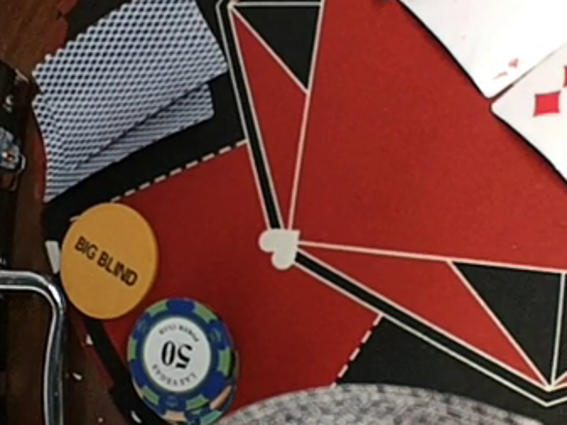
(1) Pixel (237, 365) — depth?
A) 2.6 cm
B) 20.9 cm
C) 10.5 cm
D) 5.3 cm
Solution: B
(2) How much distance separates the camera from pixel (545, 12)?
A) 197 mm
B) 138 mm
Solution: A
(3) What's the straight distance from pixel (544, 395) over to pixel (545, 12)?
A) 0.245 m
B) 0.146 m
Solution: B
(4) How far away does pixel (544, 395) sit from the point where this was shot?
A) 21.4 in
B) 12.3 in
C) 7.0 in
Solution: C
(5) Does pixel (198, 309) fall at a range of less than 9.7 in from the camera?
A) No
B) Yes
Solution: B
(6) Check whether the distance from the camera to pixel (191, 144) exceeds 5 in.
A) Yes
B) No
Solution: A
